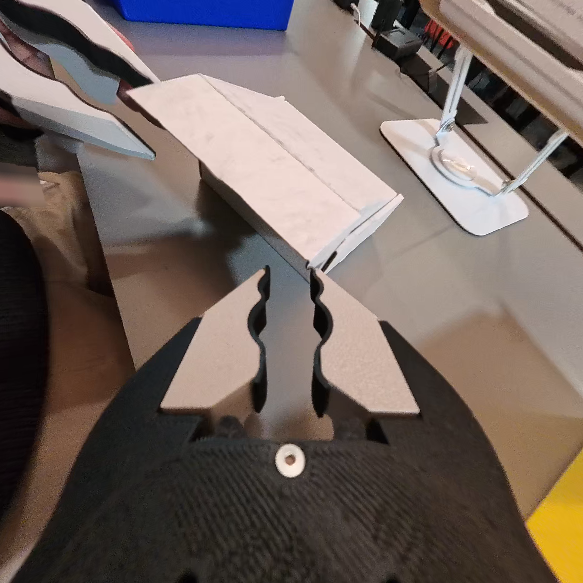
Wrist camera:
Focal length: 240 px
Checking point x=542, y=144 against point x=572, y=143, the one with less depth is point x=572, y=143.
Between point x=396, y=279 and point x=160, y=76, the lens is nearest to point x=396, y=279.
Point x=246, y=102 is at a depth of 176 millimetres.
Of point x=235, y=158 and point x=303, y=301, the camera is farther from point x=303, y=301.
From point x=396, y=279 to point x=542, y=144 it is 3541 millimetres.
